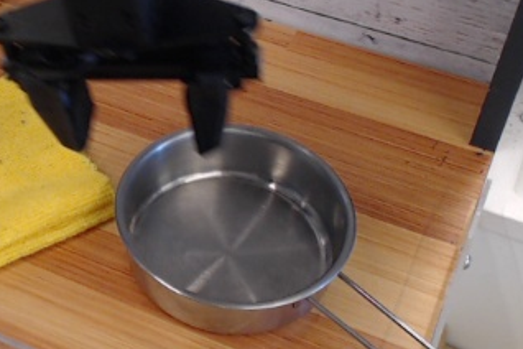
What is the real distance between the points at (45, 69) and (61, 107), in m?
0.018
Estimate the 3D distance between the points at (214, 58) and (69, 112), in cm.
6.8
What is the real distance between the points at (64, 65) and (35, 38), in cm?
1.9
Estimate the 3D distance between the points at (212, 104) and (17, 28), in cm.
7.9
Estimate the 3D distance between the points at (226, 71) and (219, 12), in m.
0.023
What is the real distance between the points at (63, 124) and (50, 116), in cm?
0.7
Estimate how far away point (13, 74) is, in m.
0.397
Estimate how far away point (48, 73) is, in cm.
38.5
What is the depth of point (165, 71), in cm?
38.0
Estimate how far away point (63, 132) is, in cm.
40.8
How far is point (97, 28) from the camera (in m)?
0.357
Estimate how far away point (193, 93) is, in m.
0.373
